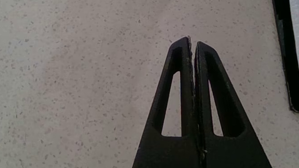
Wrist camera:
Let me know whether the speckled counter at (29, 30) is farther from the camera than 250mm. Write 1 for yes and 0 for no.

1

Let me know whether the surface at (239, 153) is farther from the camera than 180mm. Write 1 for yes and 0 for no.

0

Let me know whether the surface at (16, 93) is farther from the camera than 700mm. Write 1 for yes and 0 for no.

0

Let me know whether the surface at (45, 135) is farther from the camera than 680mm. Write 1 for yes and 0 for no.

0

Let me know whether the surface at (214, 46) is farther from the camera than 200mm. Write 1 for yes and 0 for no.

1

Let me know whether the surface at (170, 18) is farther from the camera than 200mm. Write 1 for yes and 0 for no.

1

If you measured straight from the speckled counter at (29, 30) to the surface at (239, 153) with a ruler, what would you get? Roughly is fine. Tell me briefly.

The surface at (239, 153) lies at a distance from the speckled counter at (29, 30) of about 335mm.

